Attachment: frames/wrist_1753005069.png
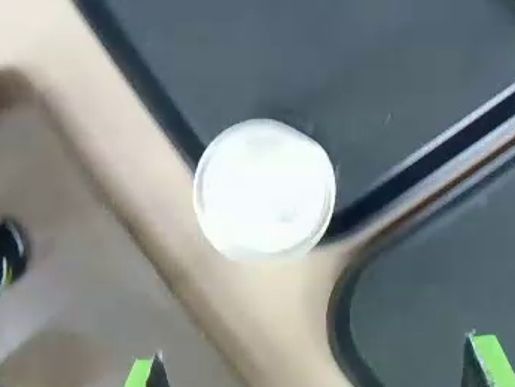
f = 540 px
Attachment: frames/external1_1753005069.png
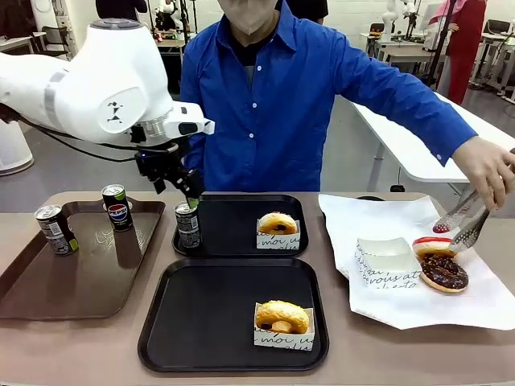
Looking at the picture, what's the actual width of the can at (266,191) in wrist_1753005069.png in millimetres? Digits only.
51

